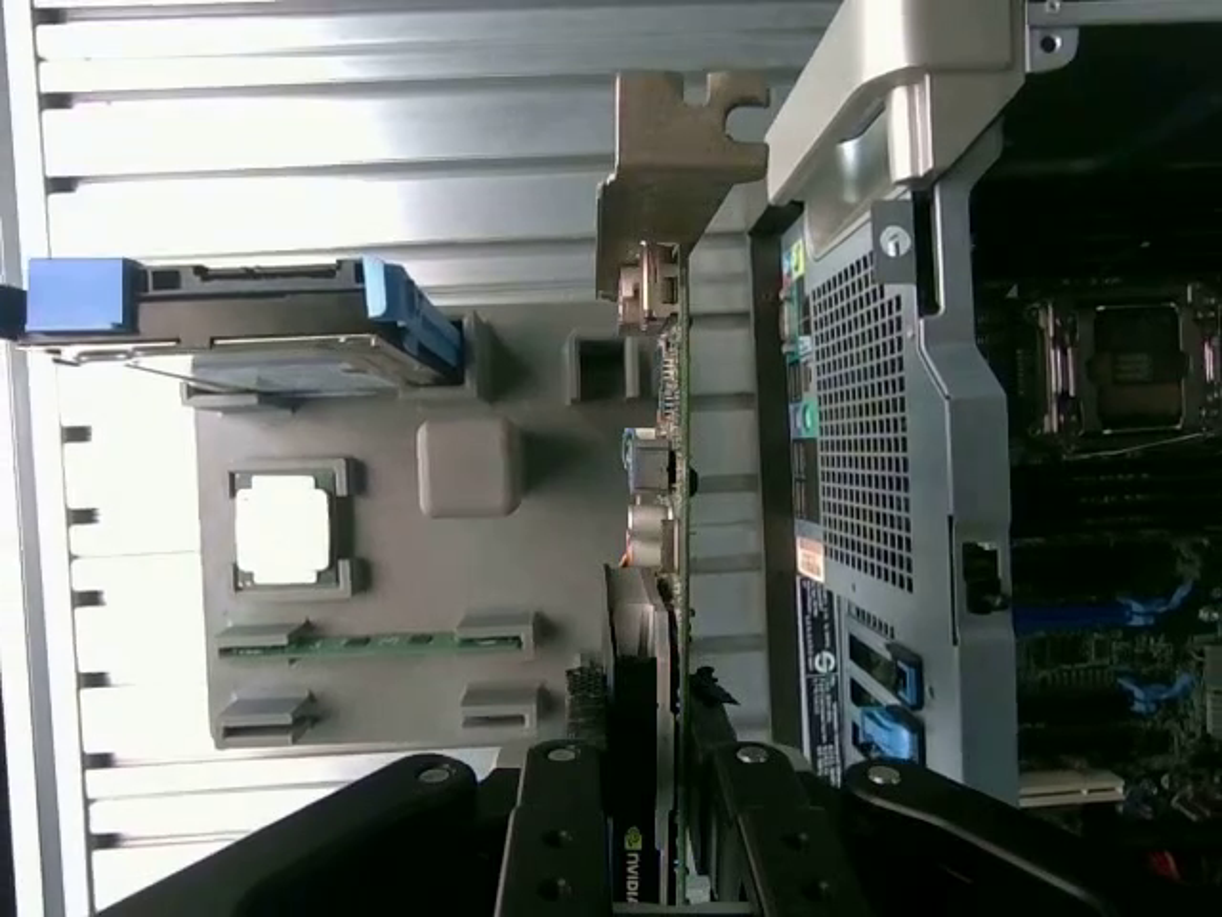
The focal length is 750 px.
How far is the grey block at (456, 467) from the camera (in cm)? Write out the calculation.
Actual size ≈ 3.0 cm
Opposite edges: (419, 467), (522, 467)
Apparent size = 522 − 419 = 103 px
Distance = focal length × actual size ÷ apparent size = 750 × 3.0 ÷ 103 = 21.8 cm
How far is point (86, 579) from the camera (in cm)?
36.7
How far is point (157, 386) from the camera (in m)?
0.36
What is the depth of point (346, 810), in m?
0.09
